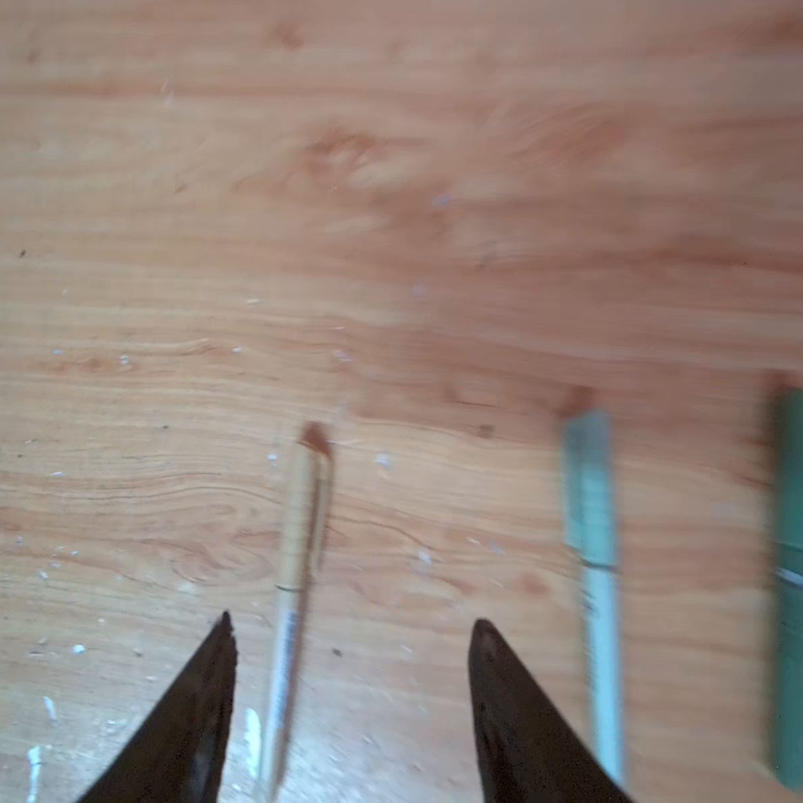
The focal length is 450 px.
Input: How far does the dark green pen at (797, 416) sit from the gripper fingertips (millimetres)?
Output: Distance is 203 mm.
Input: Would you say the tan pen at (311, 466) is less than 70 mm from the gripper's fingertips? (Y/N)
Output: N
